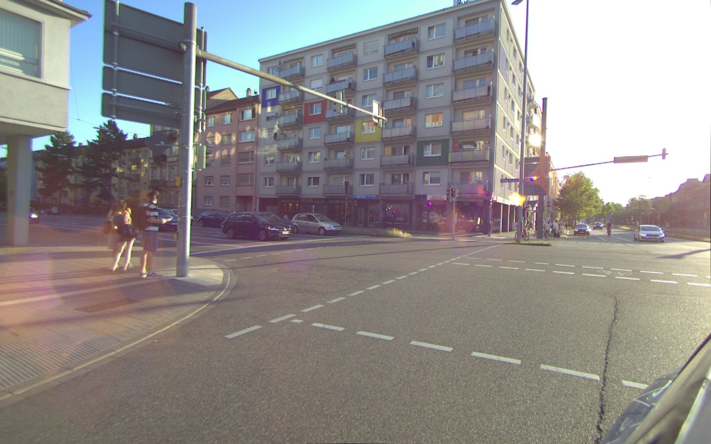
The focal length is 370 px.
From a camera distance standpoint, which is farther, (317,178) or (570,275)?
(317,178)

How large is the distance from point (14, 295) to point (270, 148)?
42.8m

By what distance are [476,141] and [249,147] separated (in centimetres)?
2991

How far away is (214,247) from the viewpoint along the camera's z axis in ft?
52.9

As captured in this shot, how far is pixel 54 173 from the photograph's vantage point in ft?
229

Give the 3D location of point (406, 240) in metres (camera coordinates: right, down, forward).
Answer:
(3.09, 1.23, 20.35)

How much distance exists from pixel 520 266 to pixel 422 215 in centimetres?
2930

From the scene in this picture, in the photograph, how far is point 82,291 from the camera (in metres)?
6.99

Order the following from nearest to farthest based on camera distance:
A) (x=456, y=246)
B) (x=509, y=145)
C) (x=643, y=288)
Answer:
1. (x=643, y=288)
2. (x=456, y=246)
3. (x=509, y=145)

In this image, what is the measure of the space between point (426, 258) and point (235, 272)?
6179 millimetres

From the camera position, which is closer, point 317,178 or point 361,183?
point 361,183

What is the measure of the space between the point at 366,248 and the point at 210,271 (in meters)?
7.55

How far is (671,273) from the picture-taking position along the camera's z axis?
9.74 m

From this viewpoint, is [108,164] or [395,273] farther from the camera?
[108,164]

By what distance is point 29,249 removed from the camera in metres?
12.4

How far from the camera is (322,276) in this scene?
29.3 ft

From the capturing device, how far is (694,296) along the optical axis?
681 centimetres

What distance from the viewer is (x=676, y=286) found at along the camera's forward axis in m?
7.87

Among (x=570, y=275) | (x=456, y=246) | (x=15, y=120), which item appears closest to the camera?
(x=570, y=275)

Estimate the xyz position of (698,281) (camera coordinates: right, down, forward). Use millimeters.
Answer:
(8005, 1417, 8466)

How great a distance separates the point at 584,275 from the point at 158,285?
999 cm

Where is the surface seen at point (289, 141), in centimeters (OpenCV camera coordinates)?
(-745, -892, 4495)

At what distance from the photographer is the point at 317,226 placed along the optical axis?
24988 millimetres
